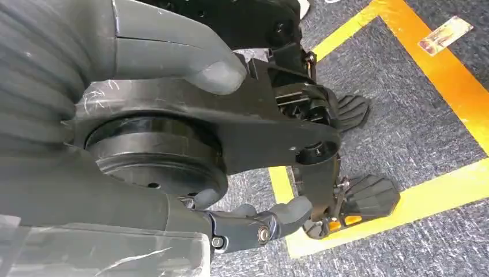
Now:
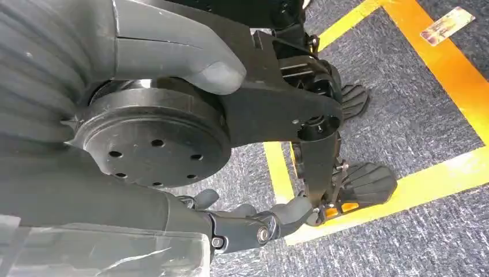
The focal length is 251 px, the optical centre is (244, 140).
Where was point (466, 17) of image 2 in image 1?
[464, 26]
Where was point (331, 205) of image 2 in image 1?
[334, 218]
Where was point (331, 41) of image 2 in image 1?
[330, 50]
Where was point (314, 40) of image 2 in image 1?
[311, 57]
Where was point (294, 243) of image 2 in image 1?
[299, 257]
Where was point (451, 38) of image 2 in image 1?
[449, 48]
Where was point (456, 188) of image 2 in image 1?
[460, 201]
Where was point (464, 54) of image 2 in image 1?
[463, 64]
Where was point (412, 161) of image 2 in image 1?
[415, 173]
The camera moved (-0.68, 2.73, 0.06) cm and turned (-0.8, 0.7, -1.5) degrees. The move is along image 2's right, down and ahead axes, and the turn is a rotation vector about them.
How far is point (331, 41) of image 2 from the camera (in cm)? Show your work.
Match in image 1: (330, 50)
Lens distortion: small
Corrected for the turn = (330, 50) rotated by (0.8, -0.7, 1.5) degrees = (329, 49)
Shift in y = 49 - 41 = 8 px, too small to triangulate
Depth ≈ 79.3 cm
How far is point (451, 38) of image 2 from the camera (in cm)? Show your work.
Match in image 1: (449, 48)
Lens distortion: small
Corrected for the turn = (449, 48) rotated by (0.8, -0.7, 1.5) degrees = (447, 50)
Shift in y = 50 - 38 = 12 px
Pixels from centre = 50 - 140 = -90 px
Depth = (focal length · move down - pixels from centre · move ahead) / shift = (251 · 2.73 - (-90) · 0.06) / 12 = (685.23 - (-5.4)) / 12 = 690.63 / 12 = 57.6 cm
